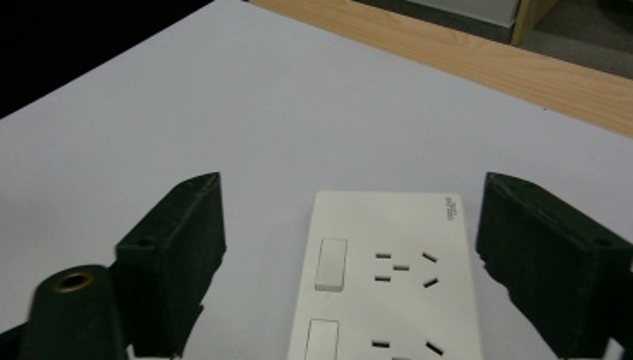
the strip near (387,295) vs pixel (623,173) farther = pixel (623,173)
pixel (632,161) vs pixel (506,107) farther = pixel (506,107)
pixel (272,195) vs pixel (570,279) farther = pixel (272,195)
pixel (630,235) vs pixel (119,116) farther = pixel (119,116)
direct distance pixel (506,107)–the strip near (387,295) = 18.7 cm
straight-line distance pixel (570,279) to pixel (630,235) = 18.5 cm
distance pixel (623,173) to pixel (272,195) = 22.7 cm
